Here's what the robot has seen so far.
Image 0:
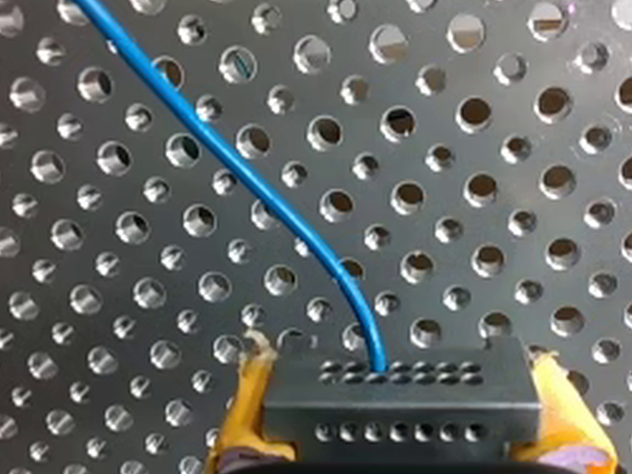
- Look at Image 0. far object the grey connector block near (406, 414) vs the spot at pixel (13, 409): The spot at pixel (13, 409).
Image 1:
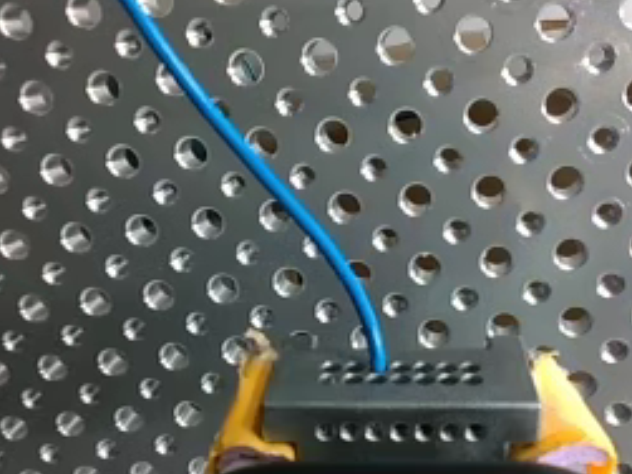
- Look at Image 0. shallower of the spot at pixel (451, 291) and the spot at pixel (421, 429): The spot at pixel (421, 429).
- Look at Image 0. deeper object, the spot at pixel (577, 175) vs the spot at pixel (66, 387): The spot at pixel (66, 387).
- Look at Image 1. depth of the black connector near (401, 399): 4 inches.
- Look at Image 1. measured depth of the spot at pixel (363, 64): 8 inches.
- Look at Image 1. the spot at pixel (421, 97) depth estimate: 8 inches.
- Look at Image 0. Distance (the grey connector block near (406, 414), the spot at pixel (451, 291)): 4 inches.
